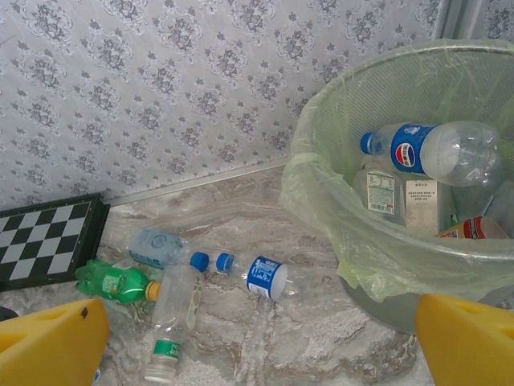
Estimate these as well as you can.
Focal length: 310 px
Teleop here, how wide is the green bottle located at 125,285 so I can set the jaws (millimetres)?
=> Close to 50 mm.
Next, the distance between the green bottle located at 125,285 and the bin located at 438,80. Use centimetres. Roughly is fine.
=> About 53 cm apart.
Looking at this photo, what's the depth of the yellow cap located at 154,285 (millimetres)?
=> Its depth is about 508 mm.
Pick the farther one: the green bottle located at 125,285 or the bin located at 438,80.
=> The green bottle, I'd say.
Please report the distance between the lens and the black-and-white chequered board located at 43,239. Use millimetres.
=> Somewhere near 627 mm.
